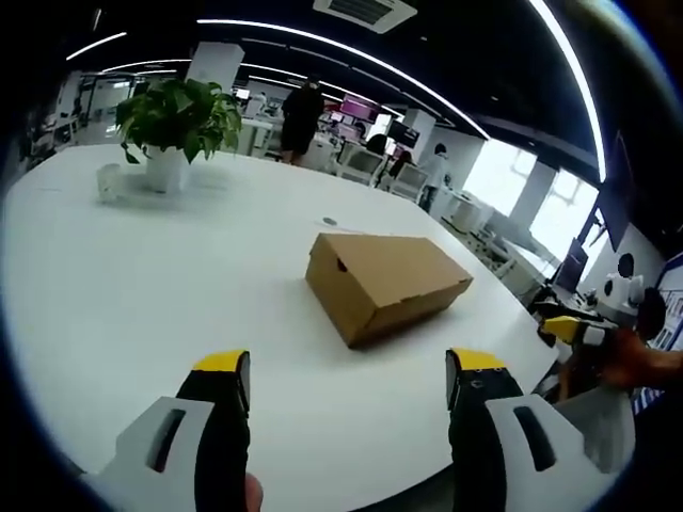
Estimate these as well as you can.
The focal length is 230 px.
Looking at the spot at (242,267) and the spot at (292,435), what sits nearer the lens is the spot at (292,435).
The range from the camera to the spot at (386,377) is 26.8 cm.
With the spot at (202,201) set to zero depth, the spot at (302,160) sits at 242.0 cm.
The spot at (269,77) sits 463.9 cm from the camera.
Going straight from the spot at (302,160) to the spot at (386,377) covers 307.2 cm.
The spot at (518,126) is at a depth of 331.5 cm.
